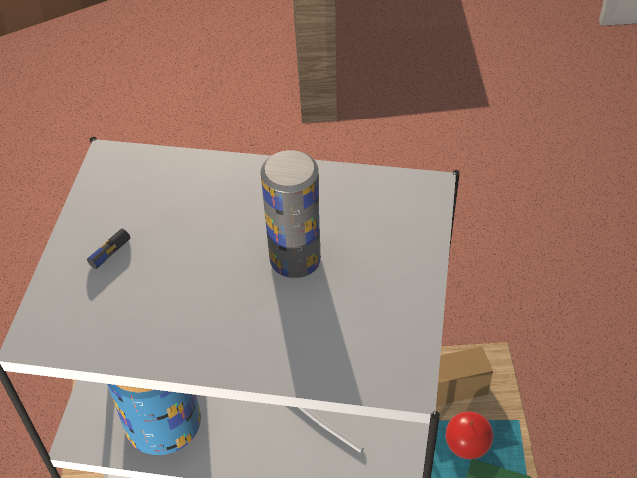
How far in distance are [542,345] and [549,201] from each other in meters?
0.54

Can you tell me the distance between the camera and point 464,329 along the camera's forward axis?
261.2 cm

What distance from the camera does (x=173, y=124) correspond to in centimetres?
317.4

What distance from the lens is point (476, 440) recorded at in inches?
56.81

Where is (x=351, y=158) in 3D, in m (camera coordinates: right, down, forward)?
(0.108, -0.258, 3.050)

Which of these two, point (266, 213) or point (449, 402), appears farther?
point (449, 402)

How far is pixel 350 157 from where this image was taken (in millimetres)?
3053

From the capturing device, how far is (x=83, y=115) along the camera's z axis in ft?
10.56

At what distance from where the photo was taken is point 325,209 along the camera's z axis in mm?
1011

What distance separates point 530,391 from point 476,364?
102.8 cm

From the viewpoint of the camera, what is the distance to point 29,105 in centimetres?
325.8

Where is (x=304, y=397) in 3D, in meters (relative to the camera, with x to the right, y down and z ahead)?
(-0.013, 0.145, 0.863)

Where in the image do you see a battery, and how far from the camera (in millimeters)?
[108, 248], 967 millimeters

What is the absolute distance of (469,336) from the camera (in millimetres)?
2597

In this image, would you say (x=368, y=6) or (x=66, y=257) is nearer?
(x=66, y=257)

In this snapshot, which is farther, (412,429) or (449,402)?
(449,402)

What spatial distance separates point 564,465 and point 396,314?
5.234ft

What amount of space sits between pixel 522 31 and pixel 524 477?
2.34m
